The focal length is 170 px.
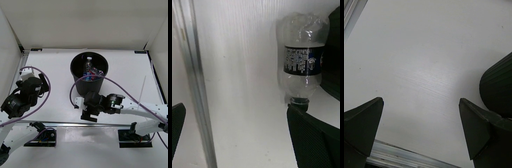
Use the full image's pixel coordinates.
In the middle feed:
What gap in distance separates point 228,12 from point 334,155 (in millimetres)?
237

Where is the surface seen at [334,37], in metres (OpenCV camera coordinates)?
(0.114, -0.067, 0.260)

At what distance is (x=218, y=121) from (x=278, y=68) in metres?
0.139

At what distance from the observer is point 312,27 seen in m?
0.240

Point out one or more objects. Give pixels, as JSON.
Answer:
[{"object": "clear dark-labelled bottle", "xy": [302, 64]}]

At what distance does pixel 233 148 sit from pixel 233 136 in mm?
26

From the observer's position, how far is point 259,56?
0.931 ft

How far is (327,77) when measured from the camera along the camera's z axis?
285mm

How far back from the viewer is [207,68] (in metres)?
0.269

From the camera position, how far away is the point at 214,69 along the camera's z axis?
272 mm

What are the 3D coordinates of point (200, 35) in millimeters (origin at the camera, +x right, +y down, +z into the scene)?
(-84, -73, 253)

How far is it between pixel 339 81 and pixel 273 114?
0.125 metres

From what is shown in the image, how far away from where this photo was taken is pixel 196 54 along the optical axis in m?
0.259

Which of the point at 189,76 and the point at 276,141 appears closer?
the point at 189,76

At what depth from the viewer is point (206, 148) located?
1.010ft

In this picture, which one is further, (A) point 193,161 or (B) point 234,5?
(A) point 193,161

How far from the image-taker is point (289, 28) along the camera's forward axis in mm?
254

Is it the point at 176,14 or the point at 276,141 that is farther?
the point at 276,141
